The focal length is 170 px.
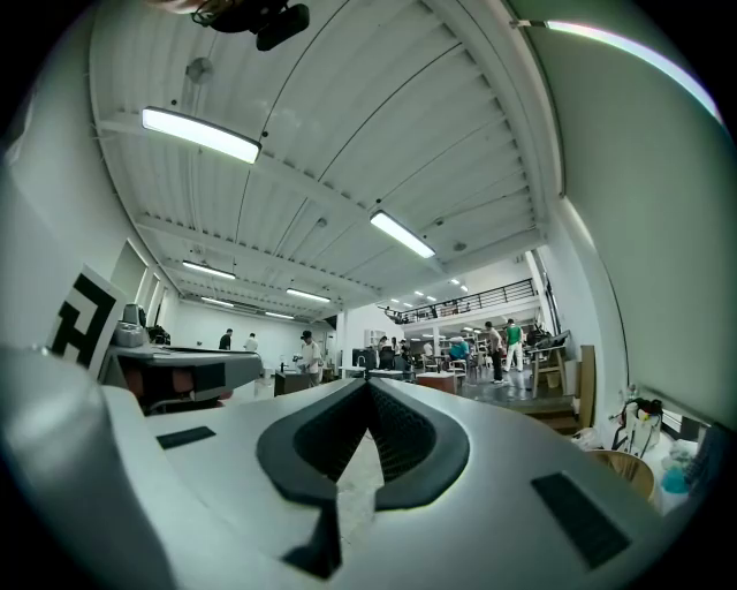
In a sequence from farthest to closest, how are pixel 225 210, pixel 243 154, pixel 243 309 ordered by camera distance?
pixel 243 309 → pixel 225 210 → pixel 243 154

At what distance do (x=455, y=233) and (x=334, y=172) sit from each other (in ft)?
6.292

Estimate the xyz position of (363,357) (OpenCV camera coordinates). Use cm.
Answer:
(-4.8, 185.7, 479.0)

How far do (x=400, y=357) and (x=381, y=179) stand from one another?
13.013 ft

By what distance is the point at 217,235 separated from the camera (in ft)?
7.750

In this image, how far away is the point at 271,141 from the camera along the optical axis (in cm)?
117.5

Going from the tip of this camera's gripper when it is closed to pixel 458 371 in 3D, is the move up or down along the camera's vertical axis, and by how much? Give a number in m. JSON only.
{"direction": "down", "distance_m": 1.638}

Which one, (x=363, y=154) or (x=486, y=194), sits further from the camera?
(x=486, y=194)

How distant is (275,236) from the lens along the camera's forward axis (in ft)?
8.349

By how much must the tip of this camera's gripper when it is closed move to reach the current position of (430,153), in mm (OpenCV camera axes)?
(625, -1371, 1231)

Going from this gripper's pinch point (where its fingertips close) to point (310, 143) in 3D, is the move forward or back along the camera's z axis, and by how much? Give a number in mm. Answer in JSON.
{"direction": "forward", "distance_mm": 1150}

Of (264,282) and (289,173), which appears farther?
(264,282)

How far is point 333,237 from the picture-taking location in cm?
261.7

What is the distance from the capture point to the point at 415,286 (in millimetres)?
3787

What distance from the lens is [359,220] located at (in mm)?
2077

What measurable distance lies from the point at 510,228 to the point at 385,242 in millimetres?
2041

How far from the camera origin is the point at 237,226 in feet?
7.288

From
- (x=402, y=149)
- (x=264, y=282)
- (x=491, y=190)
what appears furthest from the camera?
(x=264, y=282)

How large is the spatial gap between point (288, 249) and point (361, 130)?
7.352 feet

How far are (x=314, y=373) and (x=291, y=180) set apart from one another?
3461mm

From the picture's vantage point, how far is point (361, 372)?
15.226 ft

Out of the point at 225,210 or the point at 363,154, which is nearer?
the point at 363,154

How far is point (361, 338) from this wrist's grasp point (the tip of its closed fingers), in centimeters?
514.9

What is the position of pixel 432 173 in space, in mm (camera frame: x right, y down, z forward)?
(701, -1242, 1538)

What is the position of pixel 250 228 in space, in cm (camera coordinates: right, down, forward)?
(-175.5, -98.2, 230.4)

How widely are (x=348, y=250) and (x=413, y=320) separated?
3.507 m

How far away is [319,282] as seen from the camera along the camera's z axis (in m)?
4.276
